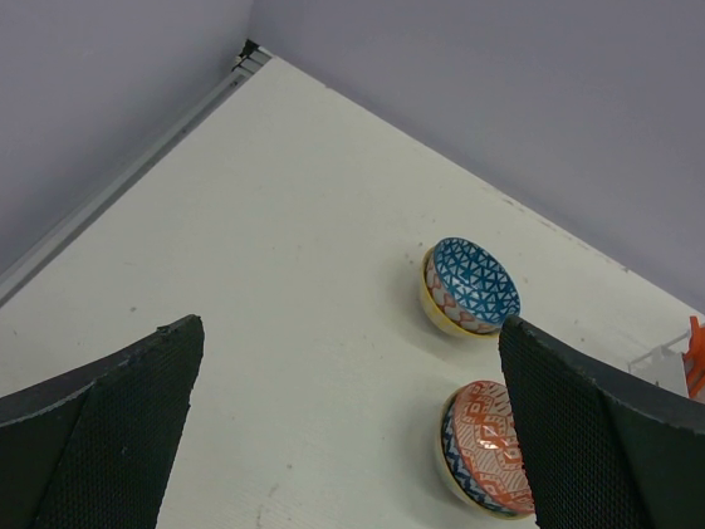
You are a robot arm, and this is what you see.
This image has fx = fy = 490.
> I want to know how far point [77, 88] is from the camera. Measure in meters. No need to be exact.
Approx. 0.43 m
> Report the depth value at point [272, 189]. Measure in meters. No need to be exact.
Approx. 0.58 m
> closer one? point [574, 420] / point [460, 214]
Point [574, 420]
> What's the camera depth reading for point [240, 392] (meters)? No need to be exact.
Approx. 0.43 m
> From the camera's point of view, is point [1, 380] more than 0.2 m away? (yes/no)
Yes
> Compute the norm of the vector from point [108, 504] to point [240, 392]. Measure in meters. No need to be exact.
Approx. 0.34 m
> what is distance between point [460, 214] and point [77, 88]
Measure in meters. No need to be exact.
Approx. 0.48 m
